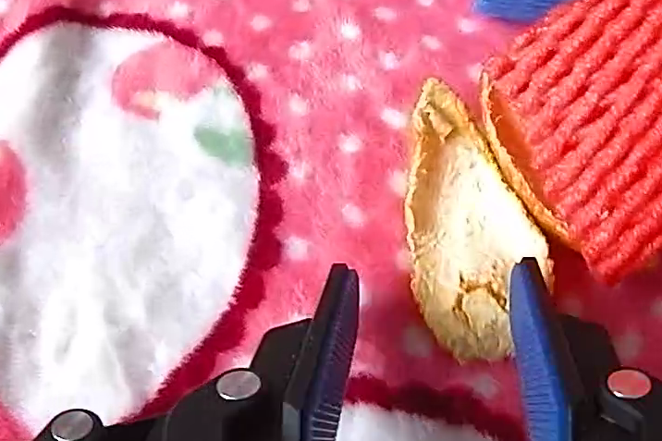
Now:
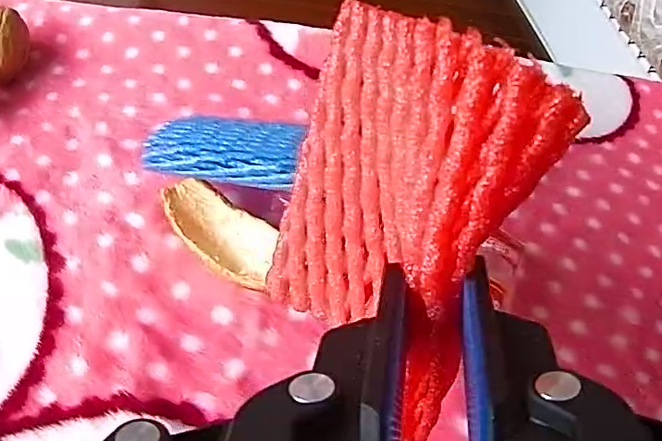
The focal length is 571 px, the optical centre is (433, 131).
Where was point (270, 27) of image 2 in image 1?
out of view
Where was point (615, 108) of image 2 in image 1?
out of view
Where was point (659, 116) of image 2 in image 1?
out of view
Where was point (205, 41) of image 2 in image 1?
out of view
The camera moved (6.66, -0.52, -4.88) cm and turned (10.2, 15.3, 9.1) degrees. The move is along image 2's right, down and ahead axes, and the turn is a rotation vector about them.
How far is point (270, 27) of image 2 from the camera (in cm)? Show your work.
Match in image 1: out of view, so can't triangulate
Depth by eye ≈ 30.1 cm
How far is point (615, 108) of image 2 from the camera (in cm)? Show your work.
Match in image 1: out of view, so can't triangulate
Depth by eye ≈ 34.9 cm
